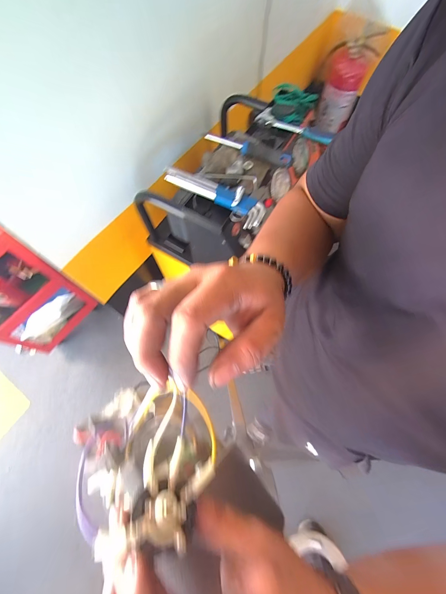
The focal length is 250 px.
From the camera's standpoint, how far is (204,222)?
1.609 feet

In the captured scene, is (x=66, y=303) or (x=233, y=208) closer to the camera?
(x=233, y=208)

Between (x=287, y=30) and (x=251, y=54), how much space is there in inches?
7.94

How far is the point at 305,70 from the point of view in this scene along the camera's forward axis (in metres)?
1.066

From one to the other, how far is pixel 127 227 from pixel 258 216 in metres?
0.409

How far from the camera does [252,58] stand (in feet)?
2.637

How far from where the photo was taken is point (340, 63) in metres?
1.027

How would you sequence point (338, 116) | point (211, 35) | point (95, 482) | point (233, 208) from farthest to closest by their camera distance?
point (338, 116), point (211, 35), point (233, 208), point (95, 482)

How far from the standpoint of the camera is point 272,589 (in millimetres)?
139

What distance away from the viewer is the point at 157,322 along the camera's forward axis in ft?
0.508

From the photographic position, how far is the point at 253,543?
158 mm

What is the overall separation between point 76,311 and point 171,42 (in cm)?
121.8

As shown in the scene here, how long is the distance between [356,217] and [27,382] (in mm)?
1592

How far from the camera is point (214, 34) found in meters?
0.574

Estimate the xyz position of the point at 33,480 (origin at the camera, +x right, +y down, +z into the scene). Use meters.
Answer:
(-0.881, 0.852, 1.185)

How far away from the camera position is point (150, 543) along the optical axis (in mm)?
143

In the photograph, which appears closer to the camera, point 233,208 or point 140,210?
point 233,208

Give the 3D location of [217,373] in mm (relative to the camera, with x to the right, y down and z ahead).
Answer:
(-3, 46, 152)

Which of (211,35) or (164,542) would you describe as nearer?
(164,542)

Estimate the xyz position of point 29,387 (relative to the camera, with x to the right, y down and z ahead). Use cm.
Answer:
(-96.5, 45.2, 126.5)

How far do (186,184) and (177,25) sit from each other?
24.3cm

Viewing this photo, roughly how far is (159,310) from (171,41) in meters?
0.513

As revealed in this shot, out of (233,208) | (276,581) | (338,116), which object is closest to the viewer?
(276,581)
